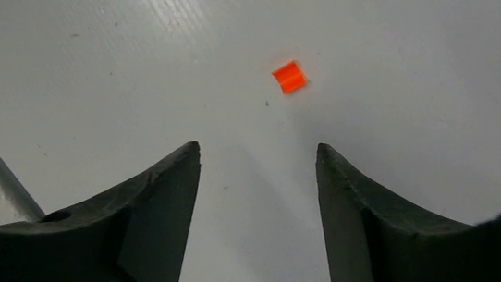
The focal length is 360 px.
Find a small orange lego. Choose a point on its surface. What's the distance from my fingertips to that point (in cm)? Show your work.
Where the fingertips would meet: at (256, 150), depth ~ 14.9 cm
Small orange lego: at (290, 77), depth ~ 22.7 cm
Ahead = object depth - fingertip depth = 22.7 - 14.9 = 7.8 cm
Right of the fingertips ~ 1.8 cm
Down from the fingertips ~ -3.6 cm
Total distance = sqrt(ahead**2 + right**2 + down**2) = sqrt(7.8**2 + 1.8**2 + (-3.6)**2) = 8.8 cm
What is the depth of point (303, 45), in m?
0.226
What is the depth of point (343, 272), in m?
0.095
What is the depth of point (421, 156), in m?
0.236
